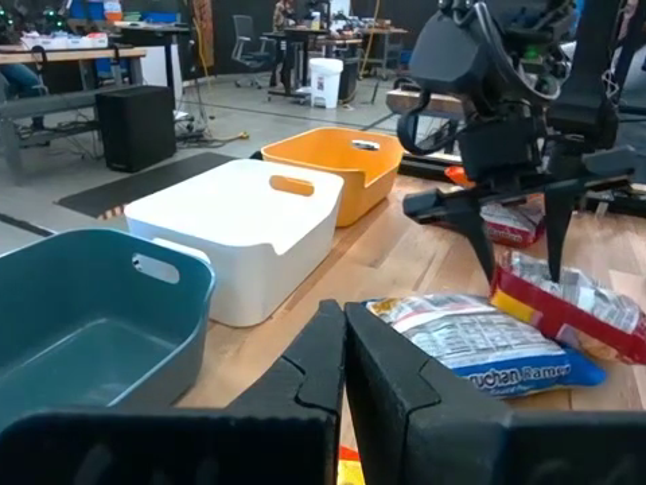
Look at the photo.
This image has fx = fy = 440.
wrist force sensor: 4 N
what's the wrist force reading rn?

4 N

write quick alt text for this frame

Wrist view of a wooden table with three open bins, several shiny food packets and a second black robot arm reaching in from the right.

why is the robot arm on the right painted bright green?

It isn't, that arm is black.

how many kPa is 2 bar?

2 bar is 200 kPa.

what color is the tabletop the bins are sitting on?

The tabletop is a light brown wood color.

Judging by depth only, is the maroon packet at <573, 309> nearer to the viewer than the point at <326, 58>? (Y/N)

Y.

